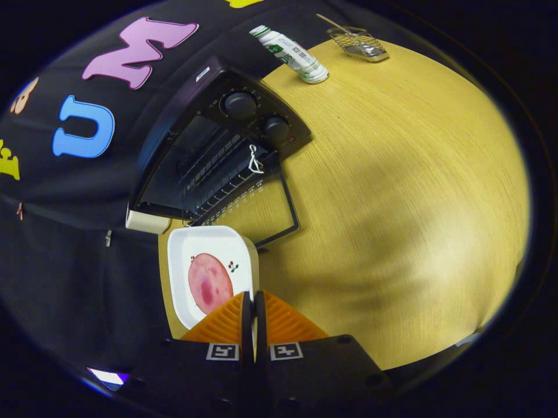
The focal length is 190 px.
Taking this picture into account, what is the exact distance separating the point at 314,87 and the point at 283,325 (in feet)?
1.414

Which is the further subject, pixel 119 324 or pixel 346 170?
pixel 119 324

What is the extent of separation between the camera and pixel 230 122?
8.08 inches

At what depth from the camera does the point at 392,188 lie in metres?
0.210

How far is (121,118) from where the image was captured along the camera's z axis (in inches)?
17.29

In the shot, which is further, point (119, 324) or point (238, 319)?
point (119, 324)

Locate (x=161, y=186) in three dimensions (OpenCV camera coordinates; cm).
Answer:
(-26.8, -6.3, 37.8)

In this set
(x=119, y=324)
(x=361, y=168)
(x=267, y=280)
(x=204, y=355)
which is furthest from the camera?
(x=119, y=324)

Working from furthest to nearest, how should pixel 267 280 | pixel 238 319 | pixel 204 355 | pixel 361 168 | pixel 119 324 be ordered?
pixel 119 324, pixel 267 280, pixel 361 168, pixel 238 319, pixel 204 355

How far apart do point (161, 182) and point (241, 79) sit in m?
0.339

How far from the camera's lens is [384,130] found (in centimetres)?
22.0

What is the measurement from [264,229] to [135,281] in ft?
2.996

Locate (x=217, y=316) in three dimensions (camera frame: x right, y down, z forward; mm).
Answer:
(-37, 78, 97)

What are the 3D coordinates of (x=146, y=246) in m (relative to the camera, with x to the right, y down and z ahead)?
(-0.741, 0.239, 0.863)

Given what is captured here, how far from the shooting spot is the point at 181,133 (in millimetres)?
198

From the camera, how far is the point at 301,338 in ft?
0.247

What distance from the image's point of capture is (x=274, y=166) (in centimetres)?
28.6

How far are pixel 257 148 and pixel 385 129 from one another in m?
0.195

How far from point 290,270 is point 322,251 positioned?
66 mm

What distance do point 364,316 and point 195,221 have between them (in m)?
0.384

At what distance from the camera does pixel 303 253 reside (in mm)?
279

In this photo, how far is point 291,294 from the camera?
0.274 m

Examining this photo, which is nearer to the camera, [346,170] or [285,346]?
[285,346]
